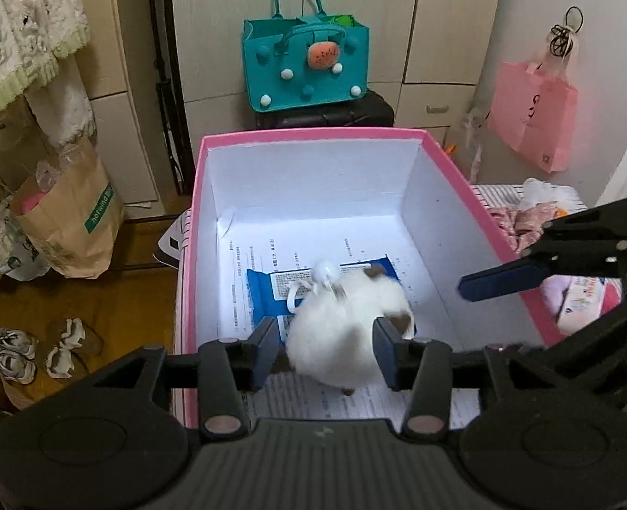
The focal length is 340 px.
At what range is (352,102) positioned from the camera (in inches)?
33.03

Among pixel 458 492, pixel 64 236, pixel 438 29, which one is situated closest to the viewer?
pixel 458 492

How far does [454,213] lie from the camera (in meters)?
0.27

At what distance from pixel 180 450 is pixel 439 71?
1263 mm

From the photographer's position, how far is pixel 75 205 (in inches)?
30.13

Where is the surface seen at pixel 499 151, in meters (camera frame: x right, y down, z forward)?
(0.665, -0.366, 1.064)

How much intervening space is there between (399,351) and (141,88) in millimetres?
1158

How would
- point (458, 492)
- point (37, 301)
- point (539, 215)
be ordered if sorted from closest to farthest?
point (458, 492), point (539, 215), point (37, 301)

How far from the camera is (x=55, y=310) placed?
3.139 feet

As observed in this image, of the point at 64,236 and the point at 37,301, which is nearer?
the point at 64,236

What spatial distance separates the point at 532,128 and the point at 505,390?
1057mm

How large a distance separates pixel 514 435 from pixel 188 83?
3.271ft

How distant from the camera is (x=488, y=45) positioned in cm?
97.9

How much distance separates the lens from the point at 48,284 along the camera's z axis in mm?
1018

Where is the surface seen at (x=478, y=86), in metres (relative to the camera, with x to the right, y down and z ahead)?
(0.633, -0.644, 1.100)

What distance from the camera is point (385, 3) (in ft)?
2.59

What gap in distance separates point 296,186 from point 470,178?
110.7 cm

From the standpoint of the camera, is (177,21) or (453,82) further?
(453,82)

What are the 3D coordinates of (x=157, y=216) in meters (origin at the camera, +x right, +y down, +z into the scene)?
(-0.618, -0.150, 1.262)

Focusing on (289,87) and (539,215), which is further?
(289,87)

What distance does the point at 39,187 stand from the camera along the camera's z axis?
2.368ft

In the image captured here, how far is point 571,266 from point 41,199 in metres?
1.05

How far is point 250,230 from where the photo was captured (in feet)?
1.14
